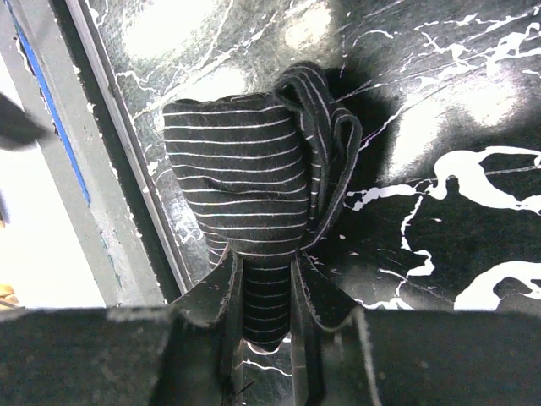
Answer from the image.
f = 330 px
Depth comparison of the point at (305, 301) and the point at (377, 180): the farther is the point at (377, 180).
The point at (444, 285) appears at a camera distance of 12.2 cm.
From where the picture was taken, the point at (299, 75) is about 9.9 cm away.
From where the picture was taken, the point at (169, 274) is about 25.6 cm away.
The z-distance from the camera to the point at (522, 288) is 10.6 cm.
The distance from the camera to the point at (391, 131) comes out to 11.6 cm.
